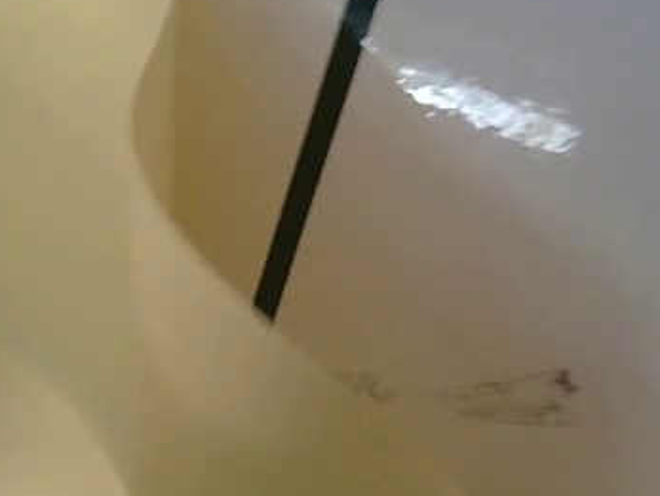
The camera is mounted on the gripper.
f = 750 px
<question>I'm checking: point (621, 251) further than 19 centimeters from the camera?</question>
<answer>No.</answer>
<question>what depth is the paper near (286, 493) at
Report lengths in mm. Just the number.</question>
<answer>54</answer>
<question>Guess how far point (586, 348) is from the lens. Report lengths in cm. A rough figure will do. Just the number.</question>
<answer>9</answer>
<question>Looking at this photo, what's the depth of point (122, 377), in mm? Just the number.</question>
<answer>116</answer>
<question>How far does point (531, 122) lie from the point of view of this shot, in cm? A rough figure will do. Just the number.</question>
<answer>9</answer>
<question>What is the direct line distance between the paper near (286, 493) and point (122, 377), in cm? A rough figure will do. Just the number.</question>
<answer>7</answer>
